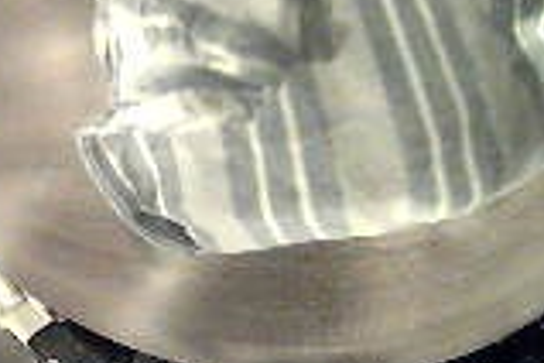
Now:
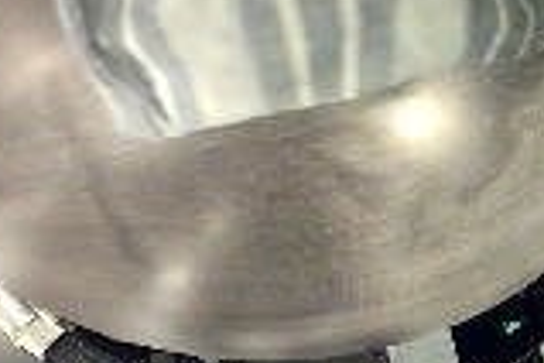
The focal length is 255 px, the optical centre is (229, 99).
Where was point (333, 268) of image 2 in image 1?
[326, 298]
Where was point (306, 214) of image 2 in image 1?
[310, 249]
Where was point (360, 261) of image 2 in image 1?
[353, 295]
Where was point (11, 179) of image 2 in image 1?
[23, 173]
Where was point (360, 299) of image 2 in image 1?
[349, 329]
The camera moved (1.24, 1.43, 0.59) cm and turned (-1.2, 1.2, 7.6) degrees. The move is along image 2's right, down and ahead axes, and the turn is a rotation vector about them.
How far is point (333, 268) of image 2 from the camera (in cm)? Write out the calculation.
Same point in image 1: (326, 298)
Lens distortion: too large to triangulate
Depth by eye ≈ 12.8 cm
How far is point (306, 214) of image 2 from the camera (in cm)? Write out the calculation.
Same point in image 1: (310, 249)
Lens distortion: too large to triangulate
Depth by eye ≈ 11.7 cm
